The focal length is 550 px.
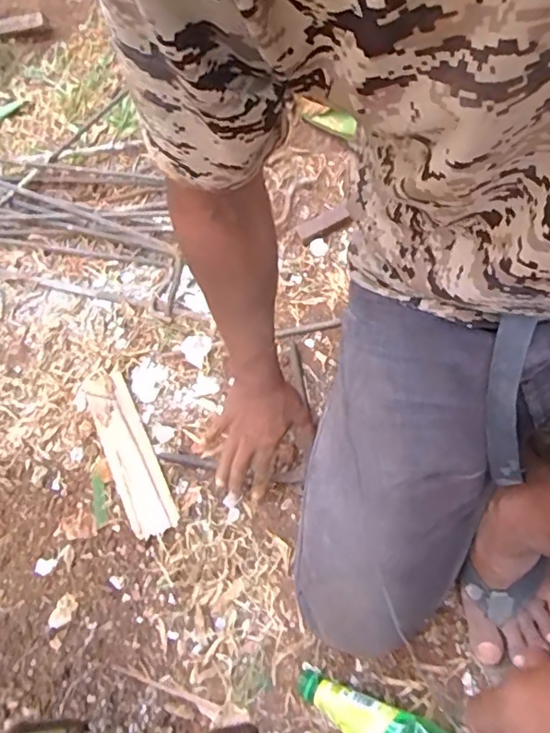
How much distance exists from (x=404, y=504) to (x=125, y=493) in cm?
39.4

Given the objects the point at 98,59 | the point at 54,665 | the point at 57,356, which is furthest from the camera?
the point at 98,59

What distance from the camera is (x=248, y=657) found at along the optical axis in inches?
24.19

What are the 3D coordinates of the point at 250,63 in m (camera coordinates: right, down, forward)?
(-0.012, -0.153, 0.276)

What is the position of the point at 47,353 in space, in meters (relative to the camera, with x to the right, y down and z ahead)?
(-0.357, -0.021, 0.858)

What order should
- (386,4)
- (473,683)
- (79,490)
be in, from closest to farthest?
(386,4) < (473,683) < (79,490)

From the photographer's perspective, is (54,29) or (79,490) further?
(54,29)

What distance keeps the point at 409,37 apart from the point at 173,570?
61.6 cm

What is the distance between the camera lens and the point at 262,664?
0.610 m

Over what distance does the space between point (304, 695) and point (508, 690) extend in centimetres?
40.4

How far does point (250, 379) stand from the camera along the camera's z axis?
1.845ft

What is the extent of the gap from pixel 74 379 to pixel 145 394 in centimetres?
12.1

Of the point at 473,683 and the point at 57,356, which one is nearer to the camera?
the point at 473,683

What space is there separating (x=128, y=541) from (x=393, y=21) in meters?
0.642

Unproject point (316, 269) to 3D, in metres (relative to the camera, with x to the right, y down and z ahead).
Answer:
(0.064, -0.151, 0.846)

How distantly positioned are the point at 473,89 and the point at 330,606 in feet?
1.496

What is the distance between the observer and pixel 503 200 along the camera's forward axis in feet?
0.978

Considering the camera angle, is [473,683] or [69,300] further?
[69,300]

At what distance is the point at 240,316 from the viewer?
0.498 meters

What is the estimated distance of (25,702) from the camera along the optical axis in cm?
59.2

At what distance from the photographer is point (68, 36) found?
4.165ft

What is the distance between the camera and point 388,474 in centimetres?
46.7

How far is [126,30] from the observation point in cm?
27.2
